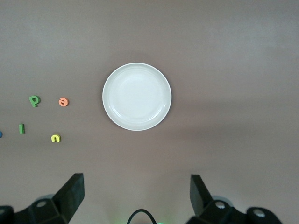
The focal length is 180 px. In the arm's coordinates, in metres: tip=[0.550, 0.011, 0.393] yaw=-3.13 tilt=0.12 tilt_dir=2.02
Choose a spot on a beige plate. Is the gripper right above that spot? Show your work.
Beige plate: pixel (137, 96)
Spot straight below the gripper: (138, 102)
Error right in the picture ≈ -0.005 m
Error up in the picture ≈ 0.019 m
Picture right, in the arm's axes = (cos(yaw), sin(yaw)) = (cos(-3.13), sin(-3.13)) = (-1.000, -0.012)
Picture up, in the arm's axes = (-sin(yaw), cos(yaw)) = (0.012, -1.000)
Move = error right · picture right + error up · picture up = -0.005 · (-1.000, -0.012) + 0.019 · (0.012, -1.000) = (0.005, -0.019) m
Goal = tip + move = (0.550, 0.011) + (0.005, -0.019) = (0.555, -0.008) m
Distance to move = √(0.005² + (-0.019)²) = 0.01965 m
Lined up (within 0.02 m)? 0.01965 < 0.02, so yes
